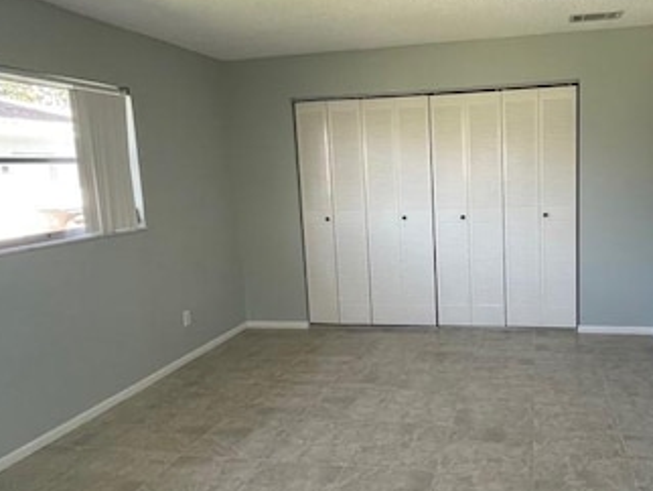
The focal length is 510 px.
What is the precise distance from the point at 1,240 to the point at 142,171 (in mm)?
997

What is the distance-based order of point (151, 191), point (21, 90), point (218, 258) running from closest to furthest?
point (21, 90) < point (151, 191) < point (218, 258)

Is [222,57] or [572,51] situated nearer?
[572,51]

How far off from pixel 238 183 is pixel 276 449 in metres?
2.66

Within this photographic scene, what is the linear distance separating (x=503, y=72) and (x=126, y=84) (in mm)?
2654

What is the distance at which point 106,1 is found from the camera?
312 centimetres

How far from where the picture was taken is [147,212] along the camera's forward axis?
3.84 metres

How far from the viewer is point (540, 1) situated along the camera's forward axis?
282 cm

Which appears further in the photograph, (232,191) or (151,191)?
(232,191)

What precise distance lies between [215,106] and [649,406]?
3.99 meters

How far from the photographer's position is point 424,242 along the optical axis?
4.27 meters

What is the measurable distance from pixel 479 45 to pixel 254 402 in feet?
10.0

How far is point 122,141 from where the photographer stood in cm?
368

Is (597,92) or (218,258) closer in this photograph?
(597,92)

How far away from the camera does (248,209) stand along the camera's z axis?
483 cm

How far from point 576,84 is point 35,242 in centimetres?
368

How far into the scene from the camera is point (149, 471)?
271cm

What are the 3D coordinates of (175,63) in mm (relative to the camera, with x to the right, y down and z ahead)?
(-1042, -1354, 4125)

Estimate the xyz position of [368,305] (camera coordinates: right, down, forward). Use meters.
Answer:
(0.43, 0.54, 4.58)

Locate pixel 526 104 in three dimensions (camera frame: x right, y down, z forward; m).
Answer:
(1.60, -1.12, 3.75)

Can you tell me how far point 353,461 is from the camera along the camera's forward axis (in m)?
2.51

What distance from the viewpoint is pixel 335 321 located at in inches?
186

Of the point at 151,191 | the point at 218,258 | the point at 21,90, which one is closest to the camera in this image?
the point at 21,90
